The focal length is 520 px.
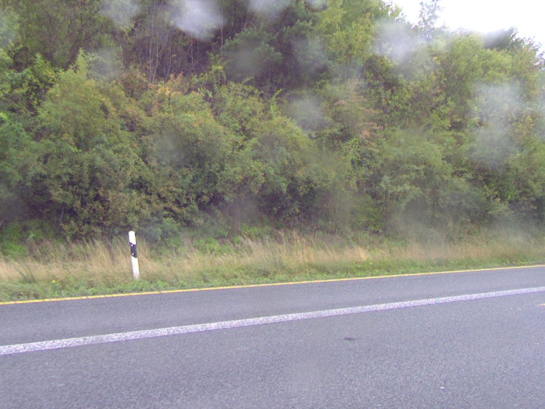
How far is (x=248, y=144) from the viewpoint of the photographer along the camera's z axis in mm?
15202

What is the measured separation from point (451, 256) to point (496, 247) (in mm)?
3222

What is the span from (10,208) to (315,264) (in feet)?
24.3

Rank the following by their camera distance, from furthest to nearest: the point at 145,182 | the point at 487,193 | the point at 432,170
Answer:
1. the point at 487,193
2. the point at 432,170
3. the point at 145,182

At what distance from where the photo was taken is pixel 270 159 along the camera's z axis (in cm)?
1550

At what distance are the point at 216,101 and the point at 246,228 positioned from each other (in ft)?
15.9

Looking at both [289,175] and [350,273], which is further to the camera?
[289,175]

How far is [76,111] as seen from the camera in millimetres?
11618

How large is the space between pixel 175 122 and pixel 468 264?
880cm

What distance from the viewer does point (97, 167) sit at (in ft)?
40.8

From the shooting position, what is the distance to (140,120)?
13.6m

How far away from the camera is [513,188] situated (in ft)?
79.1

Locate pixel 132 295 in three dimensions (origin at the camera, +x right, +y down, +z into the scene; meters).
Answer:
(-2.27, 1.42, 8.20)

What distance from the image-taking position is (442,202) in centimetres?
2347

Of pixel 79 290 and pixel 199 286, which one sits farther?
pixel 199 286

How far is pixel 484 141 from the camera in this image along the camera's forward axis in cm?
2438

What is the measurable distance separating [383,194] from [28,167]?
46.3ft

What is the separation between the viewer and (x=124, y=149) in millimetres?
13145

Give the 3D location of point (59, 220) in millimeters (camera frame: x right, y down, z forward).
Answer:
(-5124, 369, 11896)

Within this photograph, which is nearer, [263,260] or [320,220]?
[263,260]

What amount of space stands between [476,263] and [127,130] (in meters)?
10.4

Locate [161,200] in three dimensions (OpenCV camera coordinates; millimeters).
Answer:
(-2985, -92, 13620)

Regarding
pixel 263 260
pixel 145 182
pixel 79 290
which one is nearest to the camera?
pixel 79 290
